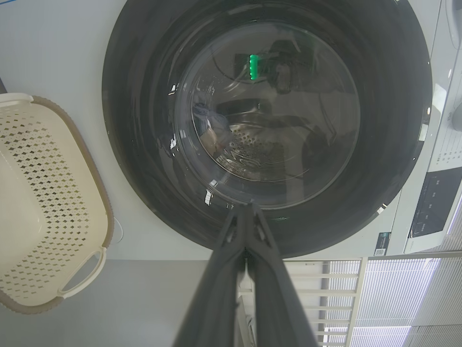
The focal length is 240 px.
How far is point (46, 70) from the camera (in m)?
0.369
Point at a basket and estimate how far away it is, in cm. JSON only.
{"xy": [16, 202], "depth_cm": 42.8}
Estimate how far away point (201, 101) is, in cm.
37.8
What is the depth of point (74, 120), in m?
0.406
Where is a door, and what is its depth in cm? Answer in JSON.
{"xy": [136, 144], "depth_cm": 38.5}
